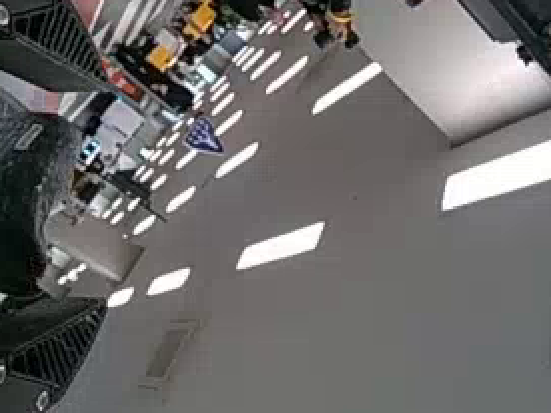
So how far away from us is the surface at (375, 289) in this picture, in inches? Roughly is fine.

It's about 104 in away.

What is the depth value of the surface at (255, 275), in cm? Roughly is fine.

Approximately 399 cm.

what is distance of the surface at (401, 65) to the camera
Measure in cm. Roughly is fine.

265 cm or so.

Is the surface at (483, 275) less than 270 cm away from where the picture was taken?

yes

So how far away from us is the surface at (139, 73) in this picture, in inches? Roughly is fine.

That's 263 in.

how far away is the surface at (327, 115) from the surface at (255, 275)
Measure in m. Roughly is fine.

Looks like 2.21 m.

